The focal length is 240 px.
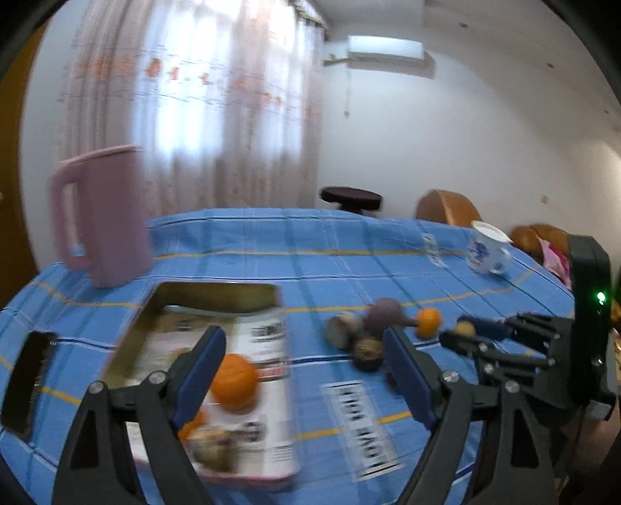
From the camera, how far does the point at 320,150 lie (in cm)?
240.9

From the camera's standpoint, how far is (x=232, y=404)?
0.499 feet

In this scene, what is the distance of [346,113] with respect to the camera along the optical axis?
7.166ft

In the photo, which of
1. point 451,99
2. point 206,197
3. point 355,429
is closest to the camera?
point 355,429

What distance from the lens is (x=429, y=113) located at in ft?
6.103

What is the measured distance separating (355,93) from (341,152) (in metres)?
0.723

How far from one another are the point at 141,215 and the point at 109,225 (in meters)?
0.065

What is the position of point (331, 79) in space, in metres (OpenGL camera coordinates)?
(0.310, 2.085, -2.039)

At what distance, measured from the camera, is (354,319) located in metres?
0.238

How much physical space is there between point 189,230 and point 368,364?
1.269 ft

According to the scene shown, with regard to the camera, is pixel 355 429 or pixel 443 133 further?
pixel 443 133

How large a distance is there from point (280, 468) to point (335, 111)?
9.194ft

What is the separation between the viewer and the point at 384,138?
7.132ft

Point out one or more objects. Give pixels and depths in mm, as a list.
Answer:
- pink tin [217,289]: 255 mm

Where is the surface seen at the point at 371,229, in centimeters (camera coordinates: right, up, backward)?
(13.9, 7.3, -46.6)

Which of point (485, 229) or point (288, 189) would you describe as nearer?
point (485, 229)

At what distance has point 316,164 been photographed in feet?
7.974

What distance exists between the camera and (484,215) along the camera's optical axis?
80.81 inches
